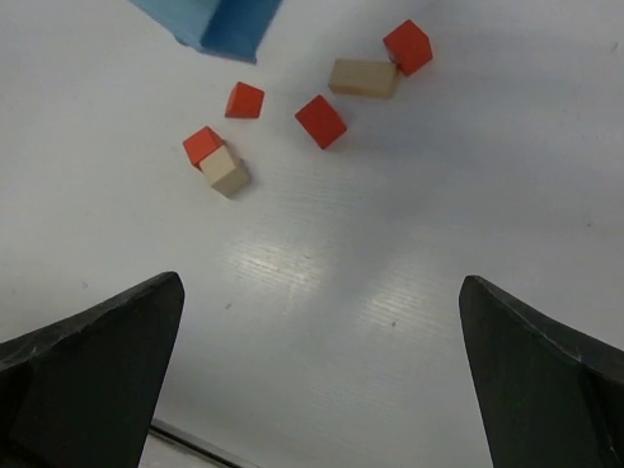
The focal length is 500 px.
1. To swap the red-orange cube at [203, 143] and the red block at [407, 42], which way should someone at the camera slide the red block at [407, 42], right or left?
left
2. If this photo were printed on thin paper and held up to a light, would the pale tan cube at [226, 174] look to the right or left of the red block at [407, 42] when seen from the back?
right
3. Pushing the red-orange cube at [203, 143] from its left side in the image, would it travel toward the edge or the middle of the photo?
the middle
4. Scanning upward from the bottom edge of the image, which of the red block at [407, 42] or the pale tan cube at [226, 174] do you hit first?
the pale tan cube
